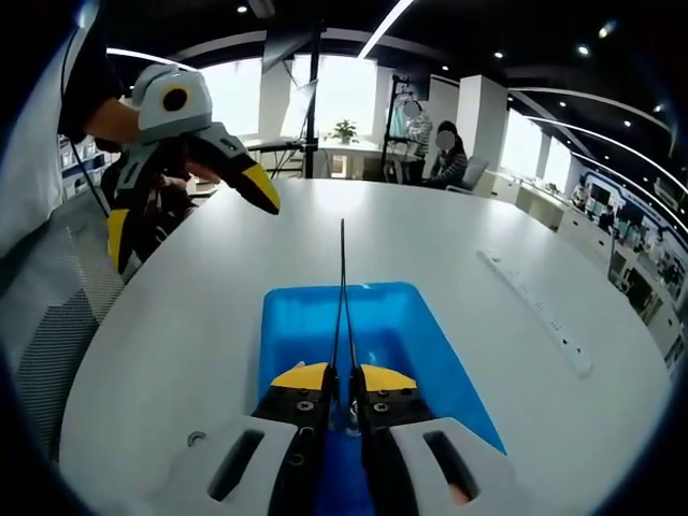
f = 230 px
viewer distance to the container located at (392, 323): 198 millimetres
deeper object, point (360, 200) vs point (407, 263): point (360, 200)
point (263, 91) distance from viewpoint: 3016 millimetres
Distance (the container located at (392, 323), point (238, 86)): 4635 millimetres
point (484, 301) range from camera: 253 millimetres
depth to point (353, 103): 3209 millimetres
